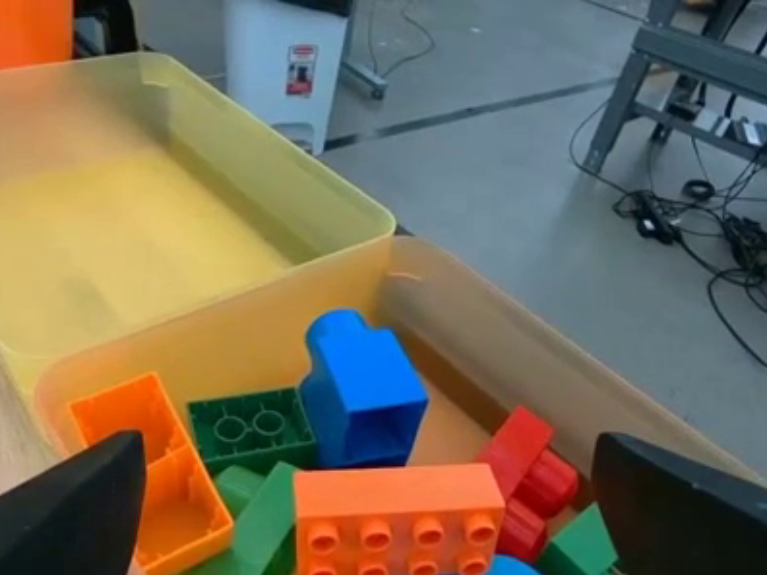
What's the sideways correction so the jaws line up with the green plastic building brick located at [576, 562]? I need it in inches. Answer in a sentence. The lateral move that lines the hand up with the green plastic building brick located at [576, 562] is 3.3 in right.
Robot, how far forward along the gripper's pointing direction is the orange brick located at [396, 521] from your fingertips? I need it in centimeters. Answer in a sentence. Measured along the approach axis, the fingertips are short of the orange brick located at [396, 521] by 6.3 cm.
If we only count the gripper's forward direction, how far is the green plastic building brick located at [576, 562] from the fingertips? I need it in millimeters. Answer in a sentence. In the gripper's forward direction, the gap from the tips to the green plastic building brick located at [576, 562] measures 87 mm.
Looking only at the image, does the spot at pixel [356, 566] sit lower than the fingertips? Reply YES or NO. YES.
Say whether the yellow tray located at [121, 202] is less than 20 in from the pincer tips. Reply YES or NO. YES.
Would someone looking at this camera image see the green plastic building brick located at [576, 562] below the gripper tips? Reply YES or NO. YES.
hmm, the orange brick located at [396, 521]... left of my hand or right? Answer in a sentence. The lateral correction needed for the orange brick located at [396, 521] is to the right.
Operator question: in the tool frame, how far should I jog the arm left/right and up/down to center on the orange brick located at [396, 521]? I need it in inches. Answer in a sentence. To line the gripper up with the orange brick located at [396, 521] in its own frame, it should move 0.5 in right and 2.3 in down.
